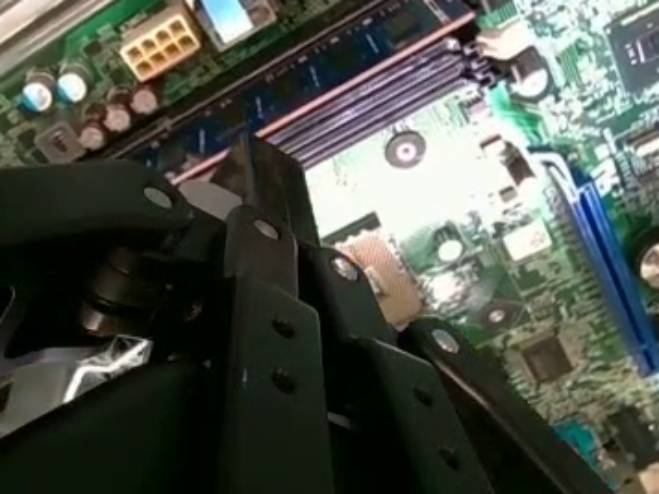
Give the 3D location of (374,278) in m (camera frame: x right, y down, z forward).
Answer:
(0.014, 0.010, 0.242)

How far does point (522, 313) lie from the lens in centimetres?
26.3

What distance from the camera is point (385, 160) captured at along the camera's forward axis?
8.60 inches

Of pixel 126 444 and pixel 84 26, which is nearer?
pixel 126 444

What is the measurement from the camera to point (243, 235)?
0.11m

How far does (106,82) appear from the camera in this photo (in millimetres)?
189

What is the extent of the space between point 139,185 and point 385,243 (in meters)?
0.14

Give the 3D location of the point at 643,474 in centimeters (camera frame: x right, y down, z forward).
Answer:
(11.1, 8.1, 28.3)

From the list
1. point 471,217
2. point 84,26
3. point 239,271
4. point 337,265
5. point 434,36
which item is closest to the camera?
point 239,271

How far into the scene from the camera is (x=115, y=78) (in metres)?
0.19

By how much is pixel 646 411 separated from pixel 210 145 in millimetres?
215

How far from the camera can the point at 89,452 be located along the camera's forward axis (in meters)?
0.07

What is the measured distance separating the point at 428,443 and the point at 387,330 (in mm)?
33

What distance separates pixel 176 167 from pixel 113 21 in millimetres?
45

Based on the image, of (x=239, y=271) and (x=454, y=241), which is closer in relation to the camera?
(x=239, y=271)

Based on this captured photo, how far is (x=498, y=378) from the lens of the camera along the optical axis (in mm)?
120

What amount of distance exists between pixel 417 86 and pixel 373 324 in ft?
0.34

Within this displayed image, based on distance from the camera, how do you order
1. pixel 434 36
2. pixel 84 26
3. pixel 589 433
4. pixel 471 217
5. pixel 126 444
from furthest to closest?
pixel 589 433
pixel 471 217
pixel 84 26
pixel 434 36
pixel 126 444

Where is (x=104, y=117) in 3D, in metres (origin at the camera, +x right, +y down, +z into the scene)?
(-0.059, -0.034, 0.184)

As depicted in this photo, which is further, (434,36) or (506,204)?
(506,204)

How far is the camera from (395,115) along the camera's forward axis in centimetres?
20.3

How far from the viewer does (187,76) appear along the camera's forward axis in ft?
0.62
